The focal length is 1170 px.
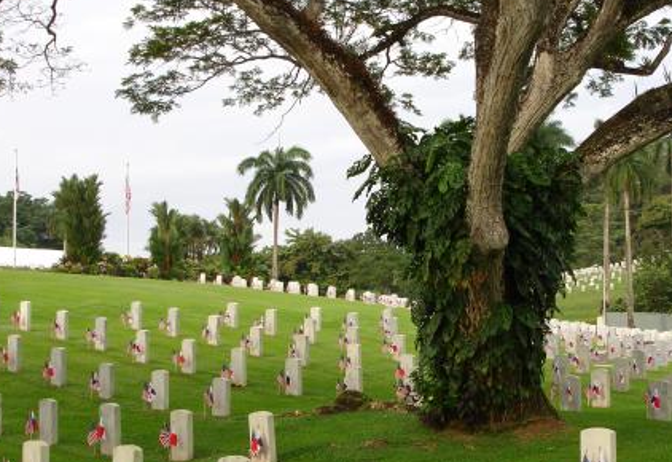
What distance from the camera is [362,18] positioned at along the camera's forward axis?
20308 millimetres

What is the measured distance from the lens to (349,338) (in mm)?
30151

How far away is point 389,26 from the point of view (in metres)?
20.0

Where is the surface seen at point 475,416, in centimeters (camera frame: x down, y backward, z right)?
(250, -1569, 188)

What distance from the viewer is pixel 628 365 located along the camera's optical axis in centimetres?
2483

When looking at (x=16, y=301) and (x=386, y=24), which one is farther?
(x=16, y=301)

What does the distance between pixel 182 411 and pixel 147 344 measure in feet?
38.6

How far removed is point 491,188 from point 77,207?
45442 mm

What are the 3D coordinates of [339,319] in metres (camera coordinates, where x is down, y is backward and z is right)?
(2.82, -37.33, 0.13)

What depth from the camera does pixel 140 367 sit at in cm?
2641

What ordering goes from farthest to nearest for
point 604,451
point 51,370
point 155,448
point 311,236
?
1. point 311,236
2. point 51,370
3. point 155,448
4. point 604,451

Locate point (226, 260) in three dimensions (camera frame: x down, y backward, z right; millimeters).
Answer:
(1588, -63040, -5836)

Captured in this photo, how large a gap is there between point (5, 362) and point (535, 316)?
14.1 meters

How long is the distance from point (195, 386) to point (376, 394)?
3816 mm

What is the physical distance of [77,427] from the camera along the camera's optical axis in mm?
19225

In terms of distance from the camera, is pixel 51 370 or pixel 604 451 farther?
pixel 51 370

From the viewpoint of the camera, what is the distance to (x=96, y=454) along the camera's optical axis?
1694 centimetres

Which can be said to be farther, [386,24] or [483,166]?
[386,24]

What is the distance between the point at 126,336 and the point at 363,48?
13420 millimetres

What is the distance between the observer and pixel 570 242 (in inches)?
635

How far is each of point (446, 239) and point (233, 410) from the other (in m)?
7.54

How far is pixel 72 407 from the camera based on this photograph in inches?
843

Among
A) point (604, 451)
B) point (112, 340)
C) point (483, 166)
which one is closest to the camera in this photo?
point (604, 451)
